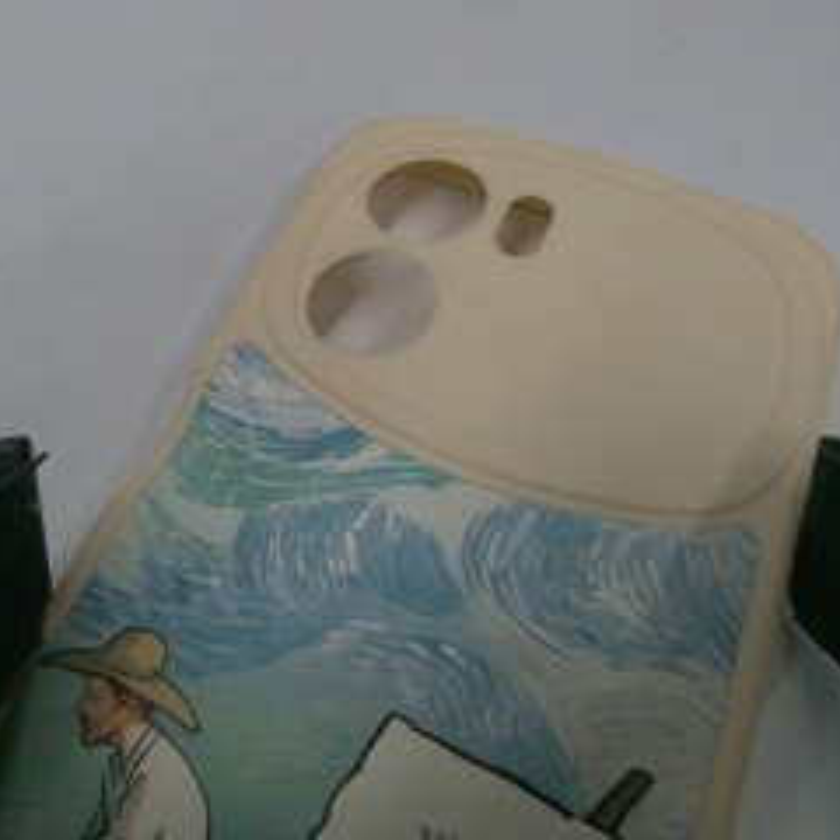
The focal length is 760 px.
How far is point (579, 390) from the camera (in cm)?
10.1
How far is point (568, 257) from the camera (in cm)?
11.1
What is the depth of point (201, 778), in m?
0.081
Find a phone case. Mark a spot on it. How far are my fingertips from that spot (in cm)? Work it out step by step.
Where the fingertips would meet: at (402, 469), depth ≈ 11.4 cm
Phone case: at (414, 617), depth ≈ 8.8 cm
Forward = object depth - fingertip depth = 8.8 - 11.4 = -2.6 cm
Right of the fingertips ≈ -0.1 cm
Down from the fingertips ≈ 1.6 cm
Distance = √(forward² + right² + down²) = √((-2.6)² + (-0.1)² + 1.6²) = 3.1 cm
